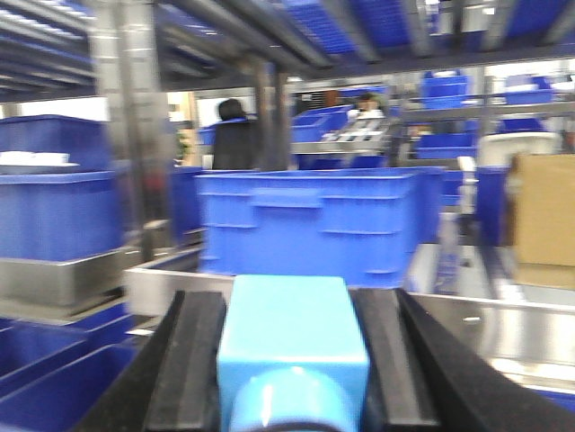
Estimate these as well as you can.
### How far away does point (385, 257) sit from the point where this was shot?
Approx. 61.5 cm.

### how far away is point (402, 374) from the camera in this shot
Approx. 8.6 cm.

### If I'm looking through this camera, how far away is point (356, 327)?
Approx. 9.9 cm.

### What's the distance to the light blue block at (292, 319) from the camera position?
Approx. 10.0 cm.

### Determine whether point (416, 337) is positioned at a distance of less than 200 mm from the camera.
Yes.

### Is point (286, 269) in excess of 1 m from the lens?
No.

